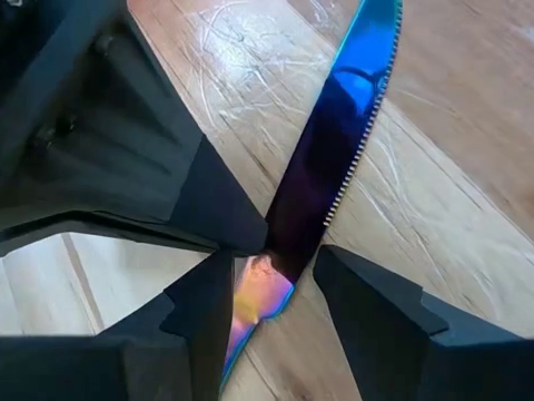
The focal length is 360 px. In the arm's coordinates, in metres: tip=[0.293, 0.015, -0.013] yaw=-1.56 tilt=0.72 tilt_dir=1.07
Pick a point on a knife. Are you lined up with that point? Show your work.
Knife: pixel (335, 146)
Where the gripper would land, going straight down: (293, 261)
Offset right in the image ≈ 0.012 m
Offset up in the image ≈ 0.035 m
Image right, in the arm's axes = (cos(yaw), sin(yaw)) = (cos(-1.56), sin(-1.56)) = (0.011, -1.000)
Image up, in the arm's axes = (-sin(yaw), cos(yaw)) = (1.000, 0.011)
Move = offset right · image right + offset up · image up = 0.012 · (0.011, -1.000) + 0.035 · (1.000, 0.011) = (0.035, -0.012) m
Target = tip + move = (0.293, 0.015) + (0.035, -0.012) = (0.328, 0.003) m
Distance to move = √(0.035² + (-0.012)²) = 0.037 m
Lined up (within 0.02 m)? 0.037 ≥ 0.02, so no
